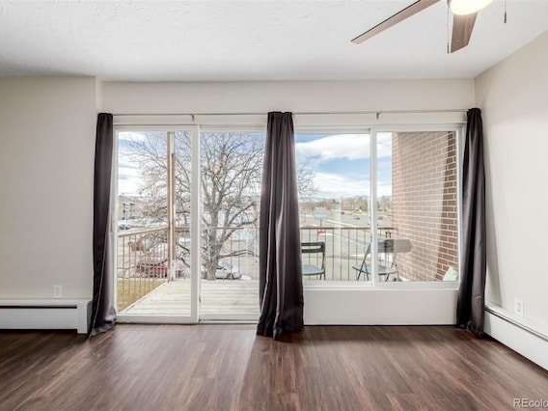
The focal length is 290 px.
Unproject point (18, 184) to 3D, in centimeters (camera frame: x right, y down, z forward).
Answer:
(-257, -21, 288)

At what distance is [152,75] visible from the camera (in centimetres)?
287

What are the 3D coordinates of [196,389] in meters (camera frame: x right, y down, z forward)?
(-0.52, 1.23, 1.95)

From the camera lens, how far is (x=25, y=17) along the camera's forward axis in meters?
1.96

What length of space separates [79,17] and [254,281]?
2669mm

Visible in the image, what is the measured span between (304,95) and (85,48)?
1978 mm

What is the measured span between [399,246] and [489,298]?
0.92m

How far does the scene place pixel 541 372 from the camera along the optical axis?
2186 mm

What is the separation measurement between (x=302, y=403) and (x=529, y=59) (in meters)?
3.12

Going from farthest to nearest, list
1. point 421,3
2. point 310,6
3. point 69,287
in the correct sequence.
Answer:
1. point 69,287
2. point 310,6
3. point 421,3

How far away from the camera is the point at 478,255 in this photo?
2.81m

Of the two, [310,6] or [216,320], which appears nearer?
[310,6]

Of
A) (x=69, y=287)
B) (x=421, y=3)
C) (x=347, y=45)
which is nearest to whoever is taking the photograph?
(x=421, y=3)

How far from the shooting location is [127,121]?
299 cm

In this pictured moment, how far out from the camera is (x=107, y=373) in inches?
83.4

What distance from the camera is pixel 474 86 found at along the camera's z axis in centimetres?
303

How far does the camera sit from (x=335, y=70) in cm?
281

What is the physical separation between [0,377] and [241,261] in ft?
6.74

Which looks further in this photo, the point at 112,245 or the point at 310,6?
the point at 112,245

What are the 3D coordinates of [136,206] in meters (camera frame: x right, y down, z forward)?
(-1.47, 0.02, 3.10)

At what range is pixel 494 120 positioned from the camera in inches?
110

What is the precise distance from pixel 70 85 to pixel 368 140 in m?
3.10
